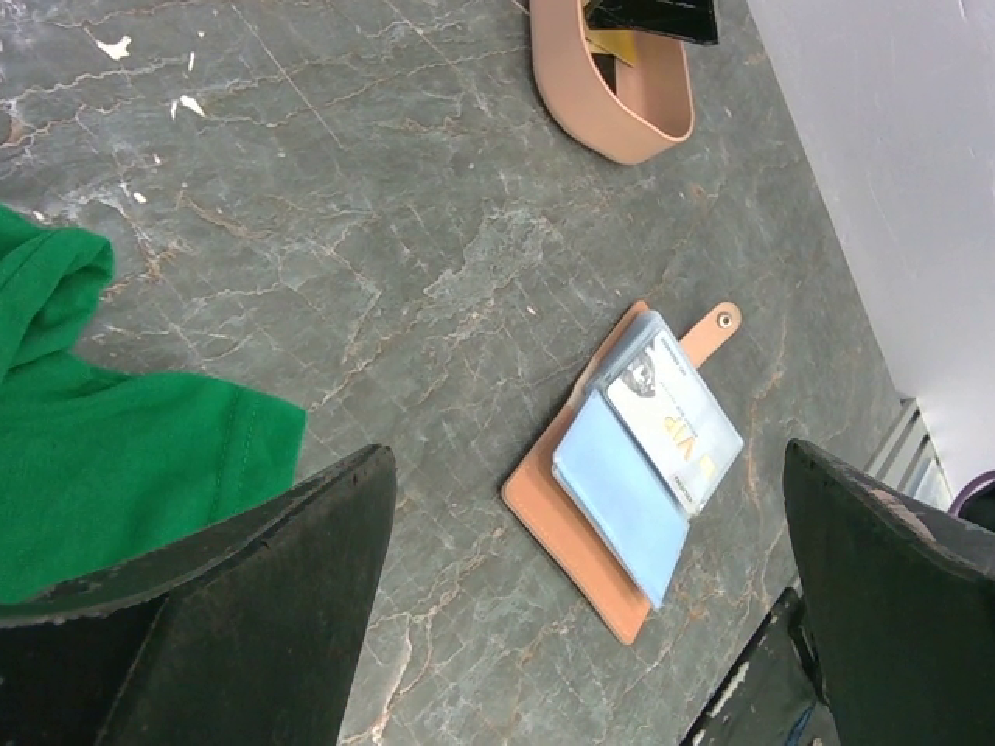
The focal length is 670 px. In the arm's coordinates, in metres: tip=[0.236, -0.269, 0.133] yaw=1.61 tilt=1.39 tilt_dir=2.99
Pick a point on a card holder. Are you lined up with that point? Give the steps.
Card holder: at (544, 508)
Spot straight below the gripper: (330, 536)
Offset right in the picture ≈ 0.093 m
Offset up in the picture ≈ 0.023 m
Picture right, in the arm's axes = (cos(yaw), sin(yaw)) = (cos(1.61), sin(1.61)) = (-0.039, 0.999)
Picture up, in the arm's axes = (-sin(yaw), cos(yaw)) = (-0.999, -0.039)
Move = offset right × picture right + offset up × picture up = 0.093 × (-0.039, 0.999) + 0.023 × (-0.999, -0.039) = (-0.027, 0.092) m
Target = tip + move = (0.236, -0.269) + (-0.027, 0.092) = (0.209, -0.177) m
Length of the move = √((-0.027)² + 0.092²) = 0.096 m
Lined up (within 0.02 m)? 0.096 ≥ 0.02, so no
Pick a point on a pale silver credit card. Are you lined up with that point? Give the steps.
Pale silver credit card: at (659, 397)
Spot straight below the gripper: (330, 536)
Offset right in the picture ≈ 0.155 m
Offset up in the picture ≈ 0.089 m
Picture right, in the arm's axes = (cos(yaw), sin(yaw)) = (cos(1.61), sin(1.61)) = (-0.039, 0.999)
Picture up, in the arm's axes = (-sin(yaw), cos(yaw)) = (-0.999, -0.039)
Move = offset right × picture right + offset up × picture up = 0.155 × (-0.039, 0.999) + 0.089 × (-0.999, -0.039) = (-0.095, 0.151) m
Target = tip + move = (0.236, -0.269) + (-0.095, 0.151) = (0.141, -0.118) m
Length of the move = √((-0.095)² + 0.151²) = 0.178 m
Lined up (within 0.02 m)? 0.178 ≥ 0.02, so no
